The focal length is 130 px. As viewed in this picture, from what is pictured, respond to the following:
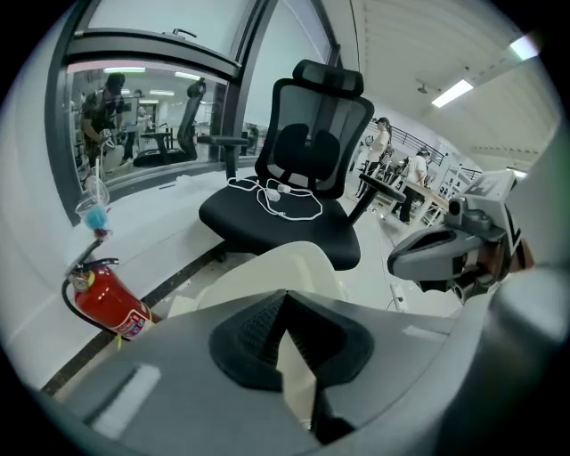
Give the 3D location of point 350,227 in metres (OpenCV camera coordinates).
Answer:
(0.234, 0.005, 0.440)

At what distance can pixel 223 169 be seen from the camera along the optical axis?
863mm

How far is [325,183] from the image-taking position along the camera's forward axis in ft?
2.253

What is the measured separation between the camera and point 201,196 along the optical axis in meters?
0.529

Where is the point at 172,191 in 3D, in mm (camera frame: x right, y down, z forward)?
(-507, -157, 502)

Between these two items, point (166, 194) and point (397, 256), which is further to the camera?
point (166, 194)

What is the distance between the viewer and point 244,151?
3.399 ft

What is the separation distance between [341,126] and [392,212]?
2.752m

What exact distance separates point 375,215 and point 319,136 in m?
2.058

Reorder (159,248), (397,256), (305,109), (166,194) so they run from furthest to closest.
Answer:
(305,109), (166,194), (159,248), (397,256)

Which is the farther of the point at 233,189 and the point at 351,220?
the point at 351,220

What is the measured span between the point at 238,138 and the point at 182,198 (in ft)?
1.100

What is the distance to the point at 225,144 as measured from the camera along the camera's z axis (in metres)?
0.378

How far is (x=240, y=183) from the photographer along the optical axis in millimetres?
511

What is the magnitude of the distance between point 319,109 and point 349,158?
0.963 feet

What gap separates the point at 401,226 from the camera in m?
2.015

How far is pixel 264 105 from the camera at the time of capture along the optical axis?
0.903 m
